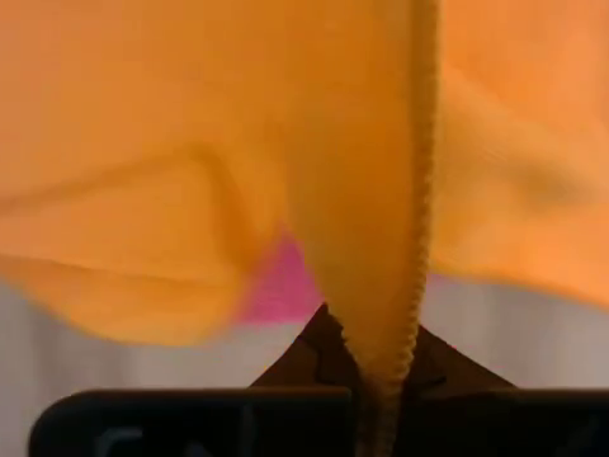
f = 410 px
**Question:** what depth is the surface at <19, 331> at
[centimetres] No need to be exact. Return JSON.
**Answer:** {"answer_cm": 21}

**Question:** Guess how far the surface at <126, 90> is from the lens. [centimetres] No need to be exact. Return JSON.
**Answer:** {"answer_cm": 17}

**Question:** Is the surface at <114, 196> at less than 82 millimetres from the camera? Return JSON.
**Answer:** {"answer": false}

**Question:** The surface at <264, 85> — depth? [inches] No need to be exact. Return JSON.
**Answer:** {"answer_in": 7}

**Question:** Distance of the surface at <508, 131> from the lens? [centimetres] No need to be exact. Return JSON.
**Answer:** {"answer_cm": 17}

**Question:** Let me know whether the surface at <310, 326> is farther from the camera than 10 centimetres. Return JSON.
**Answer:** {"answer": false}

